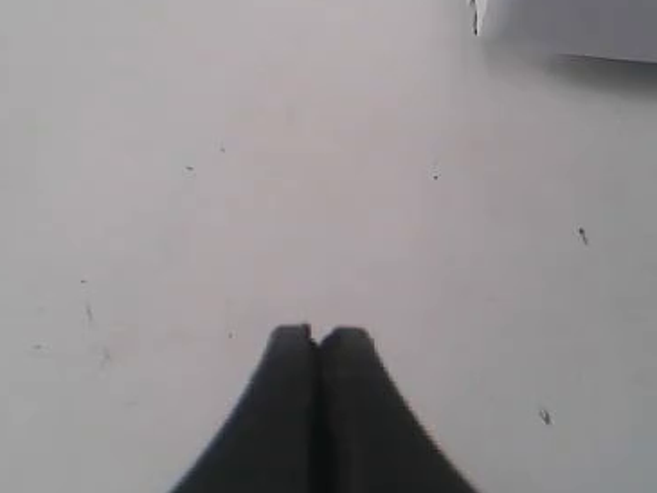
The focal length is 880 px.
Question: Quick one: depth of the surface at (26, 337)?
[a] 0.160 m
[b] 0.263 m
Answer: b

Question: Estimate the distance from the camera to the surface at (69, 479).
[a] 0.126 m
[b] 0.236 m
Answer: b

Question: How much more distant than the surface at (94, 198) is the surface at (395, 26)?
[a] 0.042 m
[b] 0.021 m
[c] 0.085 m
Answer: c

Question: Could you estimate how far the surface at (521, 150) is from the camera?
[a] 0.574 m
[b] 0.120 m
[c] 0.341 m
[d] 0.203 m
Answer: c

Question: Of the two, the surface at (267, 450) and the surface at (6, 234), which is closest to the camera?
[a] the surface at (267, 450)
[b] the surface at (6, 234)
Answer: a

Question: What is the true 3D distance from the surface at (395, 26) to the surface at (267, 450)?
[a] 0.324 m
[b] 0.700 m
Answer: a

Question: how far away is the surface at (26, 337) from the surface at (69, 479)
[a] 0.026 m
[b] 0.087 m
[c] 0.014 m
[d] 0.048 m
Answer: d

